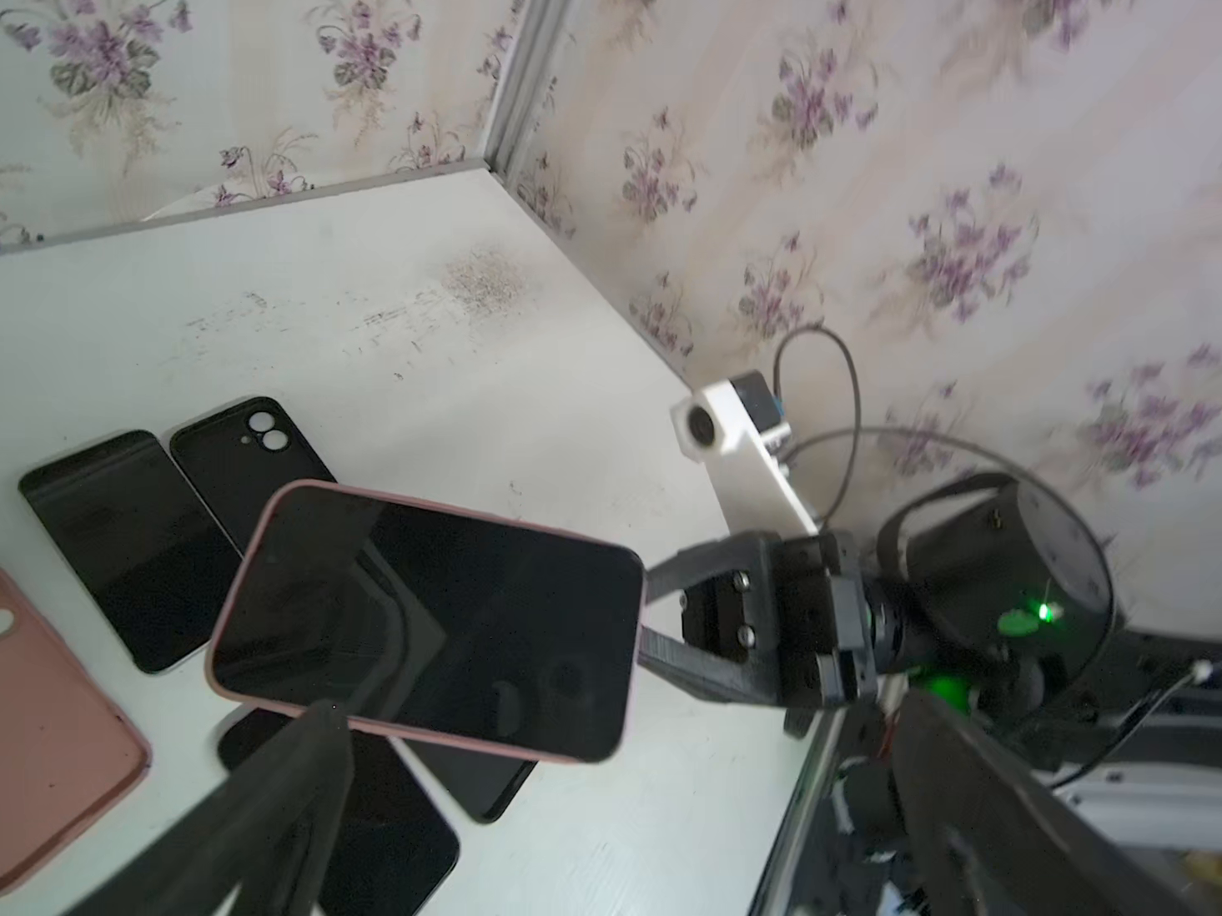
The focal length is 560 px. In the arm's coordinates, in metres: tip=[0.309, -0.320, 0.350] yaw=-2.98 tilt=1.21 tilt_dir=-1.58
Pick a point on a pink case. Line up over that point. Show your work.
Pink case: pixel (274, 705)
Going straight down, the gripper lands at: (385, 871)
Gap right in the image ≈ -0.064 m
Gap up in the image ≈ 0.029 m
Image right, in the arm's axes = (cos(yaw), sin(yaw)) = (cos(-2.98), sin(-2.98)) = (-0.987, -0.161)
Image up, in the arm's axes = (-sin(yaw), cos(yaw)) = (0.161, -0.987)
Move = gap right × image right + gap up × image up = -0.064 × (-0.987, -0.161) + 0.029 × (0.161, -0.987) = (0.068, -0.018) m
Target = tip + move = (0.309, -0.320) + (0.068, -0.018) = (0.377, -0.338) m
Distance to move = √(0.068² + (-0.018)²) = 0.070 m
Already lined up (within 0.02 m)? 0.070 ≥ 0.02, so no
